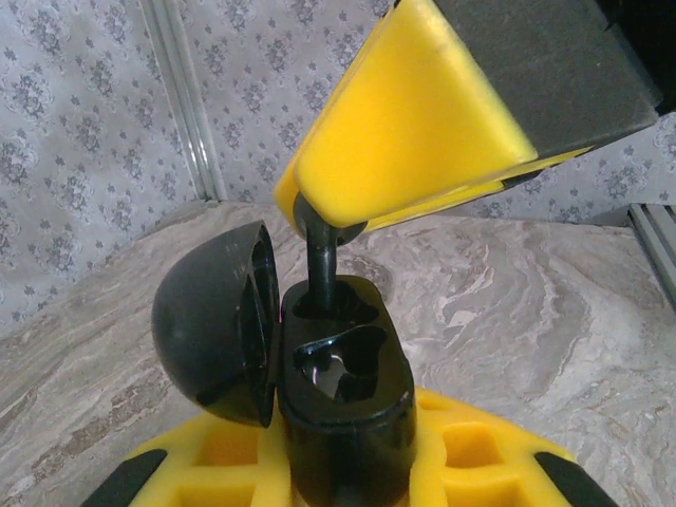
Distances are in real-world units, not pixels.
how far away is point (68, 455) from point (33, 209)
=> 336mm.
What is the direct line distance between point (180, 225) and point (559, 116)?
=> 684mm.
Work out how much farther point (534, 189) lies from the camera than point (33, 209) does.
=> 120mm.
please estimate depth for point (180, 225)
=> 683mm.
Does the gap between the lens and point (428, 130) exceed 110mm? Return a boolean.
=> False
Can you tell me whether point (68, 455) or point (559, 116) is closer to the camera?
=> Point (559, 116).
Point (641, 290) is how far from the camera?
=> 441mm.
